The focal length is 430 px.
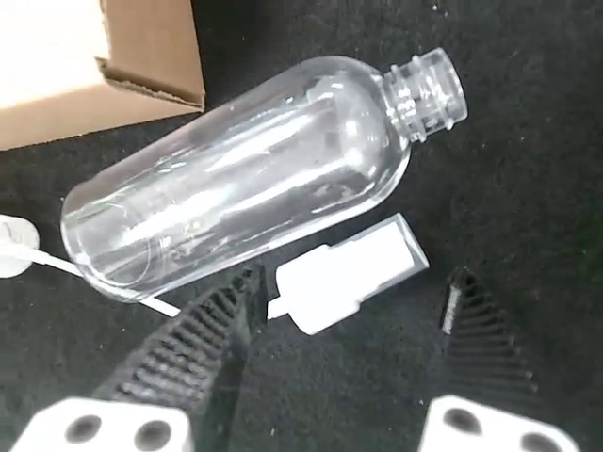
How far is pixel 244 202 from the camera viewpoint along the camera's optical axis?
0.361 feet

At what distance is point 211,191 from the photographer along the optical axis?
111mm

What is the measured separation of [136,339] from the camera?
0.170 m

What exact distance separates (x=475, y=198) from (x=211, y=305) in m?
0.083

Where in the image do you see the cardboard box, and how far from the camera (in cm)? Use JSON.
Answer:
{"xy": [103, 66], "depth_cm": 10.0}

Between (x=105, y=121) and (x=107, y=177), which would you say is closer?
(x=107, y=177)

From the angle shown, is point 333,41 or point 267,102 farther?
point 333,41

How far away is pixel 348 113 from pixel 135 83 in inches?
2.23

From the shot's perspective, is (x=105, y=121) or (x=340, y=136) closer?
(x=340, y=136)

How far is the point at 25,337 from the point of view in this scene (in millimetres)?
185

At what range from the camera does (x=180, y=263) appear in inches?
4.75

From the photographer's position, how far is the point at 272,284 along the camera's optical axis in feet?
0.498

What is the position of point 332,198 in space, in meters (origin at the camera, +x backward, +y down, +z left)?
(-0.107, -0.006, -0.009)

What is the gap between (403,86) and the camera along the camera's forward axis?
10.0cm

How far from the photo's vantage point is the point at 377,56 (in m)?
0.132

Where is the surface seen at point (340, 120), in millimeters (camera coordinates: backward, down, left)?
(-100, -24, -11)

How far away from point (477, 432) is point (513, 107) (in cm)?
9.0

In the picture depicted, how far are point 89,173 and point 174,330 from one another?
3.72 inches
